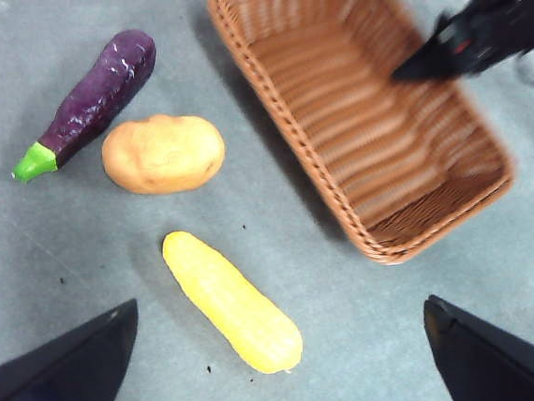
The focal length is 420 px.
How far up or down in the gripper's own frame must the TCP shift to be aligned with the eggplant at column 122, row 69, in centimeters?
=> up by 6.9 centimeters
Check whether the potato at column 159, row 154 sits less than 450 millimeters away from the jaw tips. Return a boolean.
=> true
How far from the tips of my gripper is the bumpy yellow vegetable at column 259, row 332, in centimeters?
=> about 17.8 centimeters
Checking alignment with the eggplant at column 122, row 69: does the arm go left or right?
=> left
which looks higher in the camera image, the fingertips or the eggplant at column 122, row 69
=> the eggplant at column 122, row 69
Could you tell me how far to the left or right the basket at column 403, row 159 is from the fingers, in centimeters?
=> right by 13.0 centimeters
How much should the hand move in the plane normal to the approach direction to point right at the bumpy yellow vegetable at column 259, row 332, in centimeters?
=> left by 1.6 centimeters, then down by 10.6 centimeters
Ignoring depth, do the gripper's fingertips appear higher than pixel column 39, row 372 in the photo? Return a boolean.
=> true
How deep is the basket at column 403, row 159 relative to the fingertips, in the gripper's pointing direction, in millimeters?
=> about 341 millimeters
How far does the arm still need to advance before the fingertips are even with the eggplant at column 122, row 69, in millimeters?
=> about 265 millimeters
